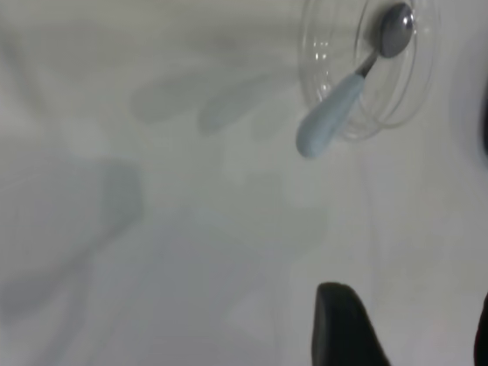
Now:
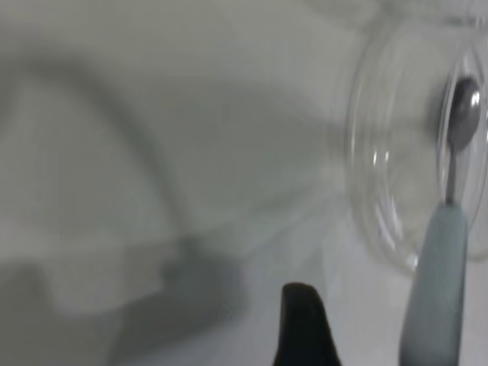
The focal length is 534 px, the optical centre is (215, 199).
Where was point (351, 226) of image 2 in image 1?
[298, 93]
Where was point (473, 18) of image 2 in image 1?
out of view
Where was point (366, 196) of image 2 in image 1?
[312, 75]
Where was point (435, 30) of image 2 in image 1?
out of view
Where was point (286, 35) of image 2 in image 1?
out of view
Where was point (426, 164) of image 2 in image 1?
[362, 60]
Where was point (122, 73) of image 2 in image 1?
out of view
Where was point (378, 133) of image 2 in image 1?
[325, 30]
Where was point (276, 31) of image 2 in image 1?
out of view
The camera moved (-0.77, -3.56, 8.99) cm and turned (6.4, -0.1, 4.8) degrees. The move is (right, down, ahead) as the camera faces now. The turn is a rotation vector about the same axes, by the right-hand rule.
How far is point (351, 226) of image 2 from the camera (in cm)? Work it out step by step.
Same point in image 1: (298, 93)
Lens distortion: small
Without the rotation = (298, 93) rotated by (-6.4, 0.1, -4.8) degrees = (291, 147)
Shift in y = 147 - 226 = -79 px
Pixels from centre = 147 - 199 = -52 px
Depth = (focal length × move down - pixels from centre × move ahead) / shift = (534 × (-3.56) - (-52) × 8.99) / (-79) = (-1901.04 - (-467.48)) / (-79) = -1433.56 / (-79) = 18.1 cm
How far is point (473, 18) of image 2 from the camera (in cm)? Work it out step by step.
Same point in image 1: out of view, so can't triangulate
Estimated depth ≈ 23.2 cm
